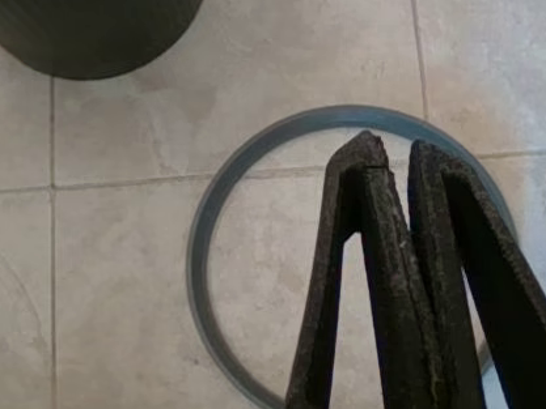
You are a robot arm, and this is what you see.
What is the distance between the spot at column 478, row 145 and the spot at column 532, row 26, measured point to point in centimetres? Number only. 11.3
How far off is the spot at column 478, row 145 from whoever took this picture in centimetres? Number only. 67.0
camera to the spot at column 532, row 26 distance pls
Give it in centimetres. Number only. 68.3
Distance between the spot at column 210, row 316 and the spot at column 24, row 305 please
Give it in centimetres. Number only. 14.7
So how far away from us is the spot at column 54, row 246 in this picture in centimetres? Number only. 68.3
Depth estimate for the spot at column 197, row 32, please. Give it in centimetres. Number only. 71.2
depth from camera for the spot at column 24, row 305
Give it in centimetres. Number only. 67.5
